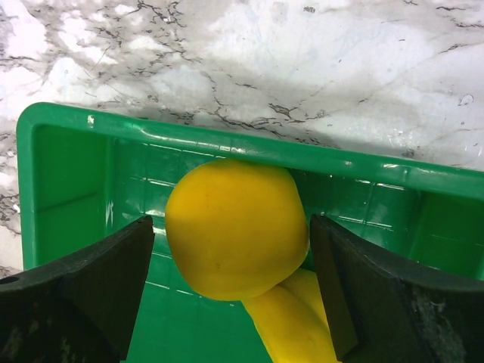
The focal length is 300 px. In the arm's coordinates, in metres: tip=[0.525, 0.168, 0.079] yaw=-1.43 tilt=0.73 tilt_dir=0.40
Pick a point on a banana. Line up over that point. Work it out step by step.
Banana: at (295, 336)
Spot straight below the gripper: (232, 222)
Error right in the image: about 0.032 m
Error up in the image: about -0.057 m
Image right, in the arm's axes = (cos(yaw), sin(yaw)) = (cos(-1.43), sin(-1.43)) = (0.140, -0.990)
Image up, in the arm's axes = (-sin(yaw), cos(yaw)) = (0.990, 0.140)
Move = error right * image right + error up * image up = 0.032 * (0.140, -0.990) + (-0.057) * (0.990, 0.140) = (-0.052, -0.040) m
Target = tip + move = (0.525, 0.168) + (-0.052, -0.040) = (0.473, 0.128) m
Distance to move = sqrt((-0.052)^2 + (-0.040)^2) = 0.066 m
Lined up already (within 0.02 m)? 0.066 >= 0.02, so no
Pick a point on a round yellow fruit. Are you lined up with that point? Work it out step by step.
Round yellow fruit: at (236, 219)
Spot straight below the gripper: (232, 222)
Error right in the image: about 0.007 m
Error up in the image: about 0.007 m
Image right, in the arm's axes = (cos(yaw), sin(yaw)) = (cos(-1.43), sin(-1.43)) = (0.140, -0.990)
Image up, in the arm's axes = (-sin(yaw), cos(yaw)) = (0.990, 0.140)
Move = error right * image right + error up * image up = 0.007 * (0.140, -0.990) + 0.007 * (0.990, 0.140) = (0.008, -0.006) m
Target = tip + move = (0.525, 0.168) + (0.008, -0.006) = (0.533, 0.162) m
Distance to move = sqrt(0.008^2 + (-0.006)^2) = 0.010 m
Lined up (within 0.02 m)? 0.010 < 0.02, so yes
